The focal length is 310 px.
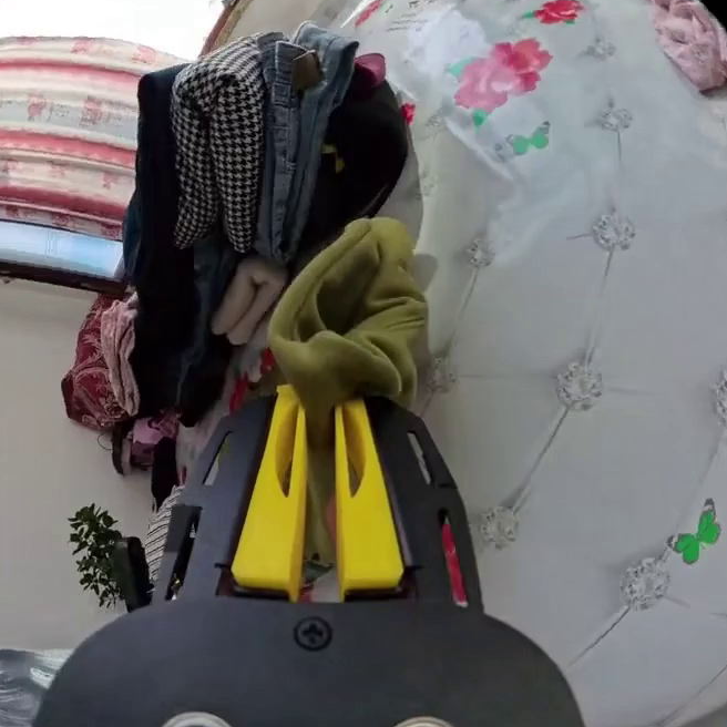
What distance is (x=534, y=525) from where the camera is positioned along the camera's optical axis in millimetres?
169

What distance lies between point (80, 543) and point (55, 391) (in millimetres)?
883

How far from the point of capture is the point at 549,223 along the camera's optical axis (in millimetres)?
202

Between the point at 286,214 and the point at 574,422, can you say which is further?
the point at 286,214

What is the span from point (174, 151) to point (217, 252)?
6.83 inches

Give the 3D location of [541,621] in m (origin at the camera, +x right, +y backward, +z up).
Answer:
(0.123, -0.140, -0.155)

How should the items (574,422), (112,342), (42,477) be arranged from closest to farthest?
1. (574,422)
2. (112,342)
3. (42,477)

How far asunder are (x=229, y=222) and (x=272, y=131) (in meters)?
0.128

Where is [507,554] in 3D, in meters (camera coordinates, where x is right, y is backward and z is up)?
(0.102, -0.175, -0.122)

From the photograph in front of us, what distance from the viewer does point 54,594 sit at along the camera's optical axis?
62.3 cm

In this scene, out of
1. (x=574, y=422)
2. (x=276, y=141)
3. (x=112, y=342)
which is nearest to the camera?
(x=574, y=422)

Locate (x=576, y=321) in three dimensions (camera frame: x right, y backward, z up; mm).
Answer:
(139, -180, 29)

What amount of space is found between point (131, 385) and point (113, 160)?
3.829 ft

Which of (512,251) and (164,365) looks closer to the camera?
(512,251)

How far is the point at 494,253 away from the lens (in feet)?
0.772

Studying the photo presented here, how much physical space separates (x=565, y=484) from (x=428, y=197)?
283mm

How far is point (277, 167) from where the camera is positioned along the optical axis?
0.301 m

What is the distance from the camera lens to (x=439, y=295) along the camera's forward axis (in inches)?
10.69

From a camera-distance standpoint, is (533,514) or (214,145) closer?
(533,514)

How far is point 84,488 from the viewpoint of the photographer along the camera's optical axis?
98.6 cm

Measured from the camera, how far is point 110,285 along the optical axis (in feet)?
3.823

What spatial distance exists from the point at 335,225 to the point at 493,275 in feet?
0.850

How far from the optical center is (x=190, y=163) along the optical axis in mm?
286
